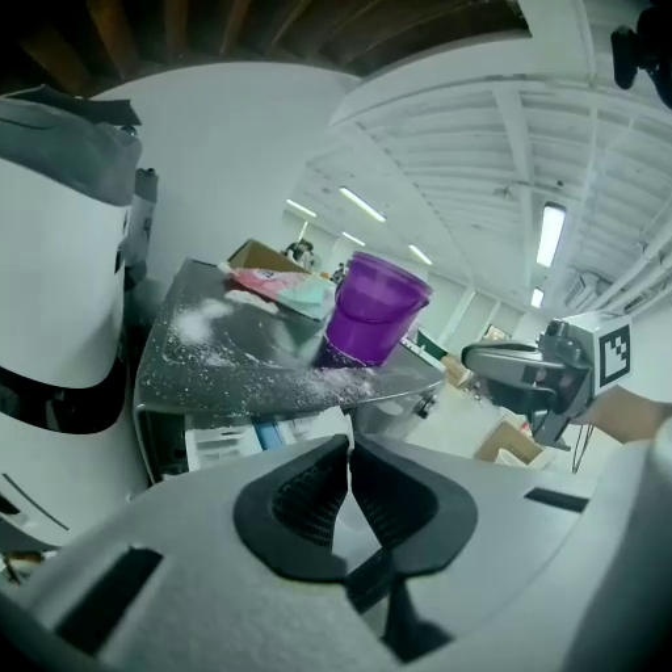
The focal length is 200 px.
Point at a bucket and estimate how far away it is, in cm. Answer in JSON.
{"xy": [379, 297], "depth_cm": 29.3}
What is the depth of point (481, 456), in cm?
197.6
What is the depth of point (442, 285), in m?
5.580
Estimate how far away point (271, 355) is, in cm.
23.3
